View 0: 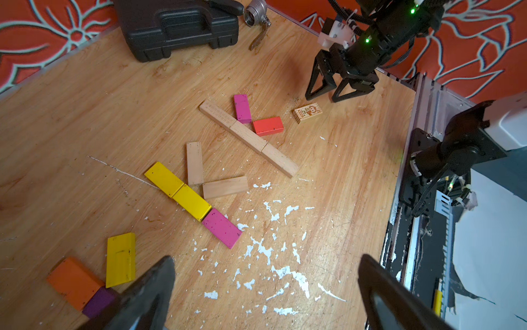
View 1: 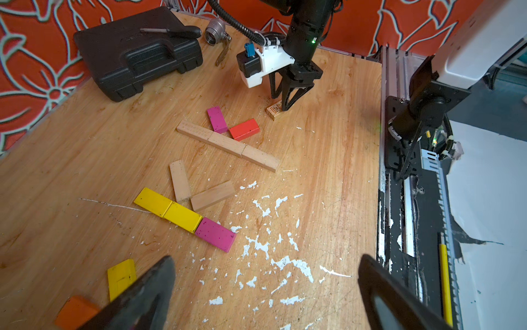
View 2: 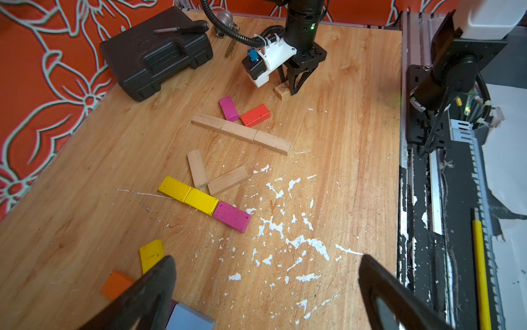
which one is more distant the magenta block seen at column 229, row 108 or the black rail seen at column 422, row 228 magenta block
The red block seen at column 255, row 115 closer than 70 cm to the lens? Yes
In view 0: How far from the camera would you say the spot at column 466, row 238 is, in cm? 37.4
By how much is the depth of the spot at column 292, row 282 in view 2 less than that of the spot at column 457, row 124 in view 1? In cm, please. 17.2
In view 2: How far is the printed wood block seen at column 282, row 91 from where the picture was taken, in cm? 42.8
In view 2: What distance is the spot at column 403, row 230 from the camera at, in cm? 29.6
